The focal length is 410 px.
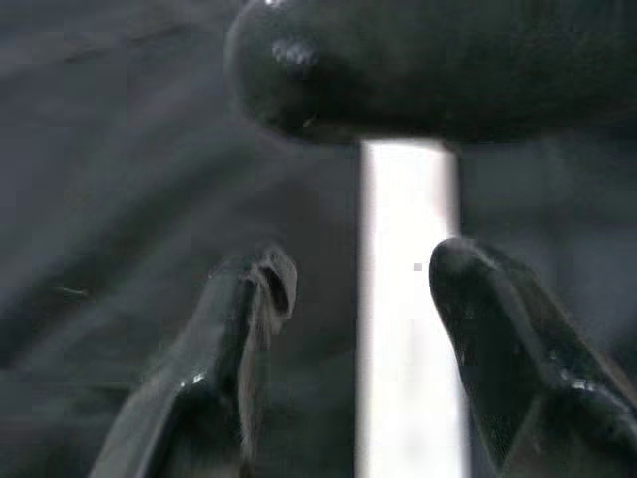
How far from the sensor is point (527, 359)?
62mm

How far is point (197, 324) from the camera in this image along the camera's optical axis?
6.6cm

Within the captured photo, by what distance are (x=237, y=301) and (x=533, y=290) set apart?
5.1 centimetres

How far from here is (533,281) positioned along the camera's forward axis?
0.07 meters

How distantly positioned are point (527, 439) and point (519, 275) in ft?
0.09

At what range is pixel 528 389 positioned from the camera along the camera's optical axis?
0.06 meters

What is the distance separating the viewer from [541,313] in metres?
0.06

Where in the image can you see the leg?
(408, 319)

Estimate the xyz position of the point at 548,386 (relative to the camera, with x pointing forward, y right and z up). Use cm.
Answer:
(5.8, 3.3, -2.1)

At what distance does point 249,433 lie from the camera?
0.219 ft

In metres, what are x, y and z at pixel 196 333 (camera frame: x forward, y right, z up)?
(0.064, -0.020, -0.015)

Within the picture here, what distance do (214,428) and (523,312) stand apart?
0.05 m

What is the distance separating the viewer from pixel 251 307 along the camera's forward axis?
70 millimetres

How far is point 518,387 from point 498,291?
16mm

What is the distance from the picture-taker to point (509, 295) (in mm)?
69
